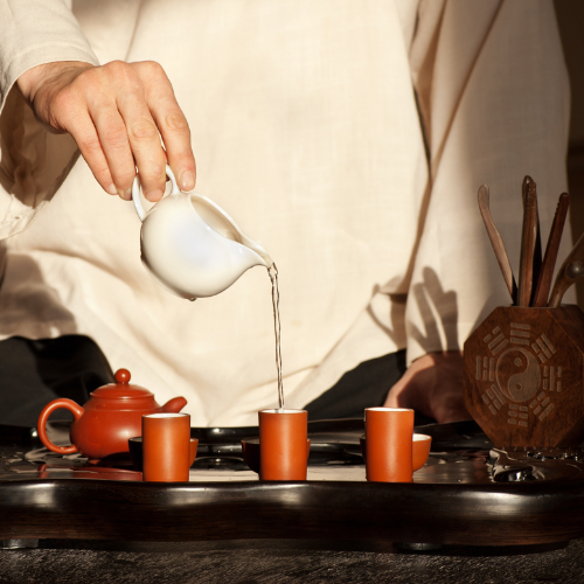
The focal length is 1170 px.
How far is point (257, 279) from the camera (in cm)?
136.2
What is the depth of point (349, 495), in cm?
84.9
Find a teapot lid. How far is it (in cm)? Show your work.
Position in the image: (122, 388)
Endpoints: (91, 393), (151, 391)
Size in pixels = √((151 − 91)² + (393 − 391)²) = 60 px
True size ≈ 5.4 cm
Depth = focal length × true size / size in pixels = 1170 × 5.4 / 60 = 105.3 cm
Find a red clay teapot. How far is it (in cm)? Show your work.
Position in the image: (106, 418)
Endpoints: (41, 440), (182, 397)
Size in pixels = √((182 − 41)² + (440 − 397)²) = 147 px
True size ≈ 13.0 cm
Depth = focal length × true size / size in pixels = 1170 × 13.0 / 147 = 103.5 cm
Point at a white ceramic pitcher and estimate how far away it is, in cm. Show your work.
Position in the image: (193, 243)
Endpoints: (132, 196), (241, 275)
Size in pixels = √((241 − 132)² + (275 − 196)²) = 135 px
True size ≈ 10.8 cm
Depth = focal length × true size / size in pixels = 1170 × 10.8 / 135 = 93.6 cm
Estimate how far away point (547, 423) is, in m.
1.029
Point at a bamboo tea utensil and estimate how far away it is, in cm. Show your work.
Position in the image: (536, 238)
Endpoints: (528, 175), (533, 304)
Size in pixels = √((533 − 528)² + (304 − 175)²) = 129 px
True size ≈ 11.9 cm
Depth = focal length × true size / size in pixels = 1170 × 11.9 / 129 = 107.9 cm
